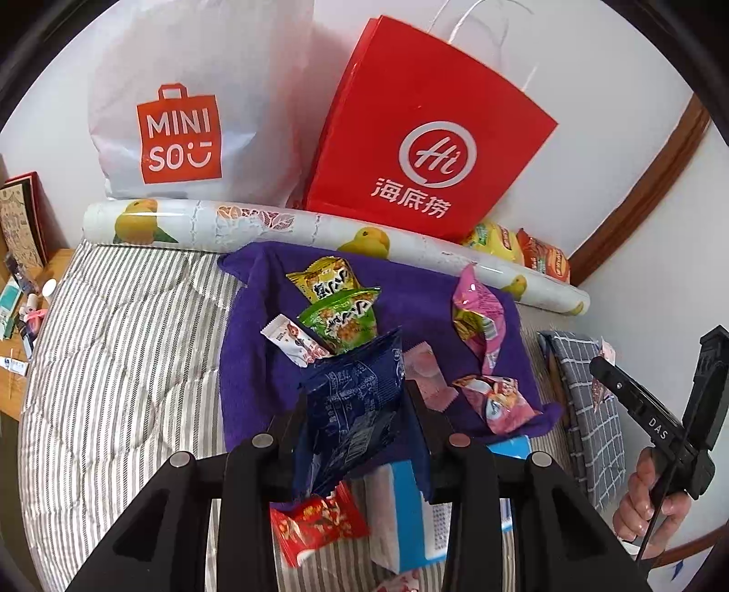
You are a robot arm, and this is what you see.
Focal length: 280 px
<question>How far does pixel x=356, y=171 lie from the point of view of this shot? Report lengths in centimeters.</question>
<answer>Looks like 26.9 cm.</answer>
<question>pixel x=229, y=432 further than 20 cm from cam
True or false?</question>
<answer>False</answer>
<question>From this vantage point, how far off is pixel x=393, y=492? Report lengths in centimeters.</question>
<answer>16.0 cm, roughly.</answer>
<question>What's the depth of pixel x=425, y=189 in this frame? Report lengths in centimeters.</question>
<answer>Its depth is about 29.0 cm.</answer>
